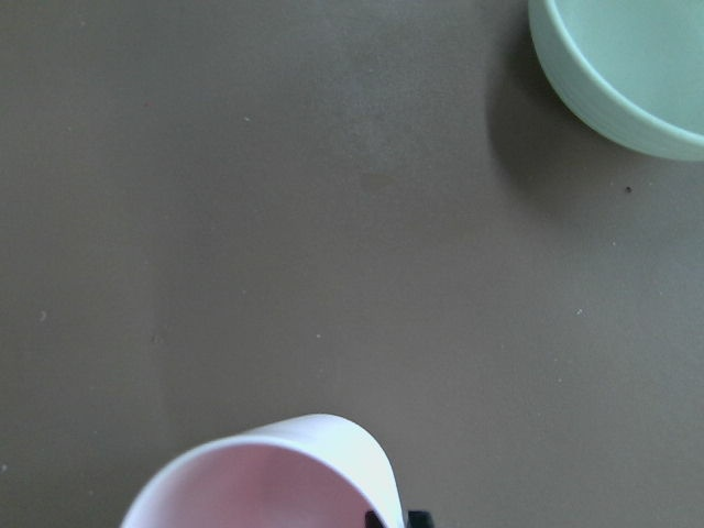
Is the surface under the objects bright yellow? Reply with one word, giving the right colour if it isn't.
Brown
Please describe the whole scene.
A plain grey-brown surface with a few small specks fills most of the view. Part of a pale green bowl shows in the top right corner. At the bottom there is a blurry, pale pinkish-white cup-like object, with something small and dark beside it at the edge of the photo.
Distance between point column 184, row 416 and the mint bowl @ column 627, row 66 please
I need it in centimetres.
about 23.9 cm
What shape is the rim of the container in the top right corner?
Round and curved
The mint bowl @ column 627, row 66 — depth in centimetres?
about 22.0 cm
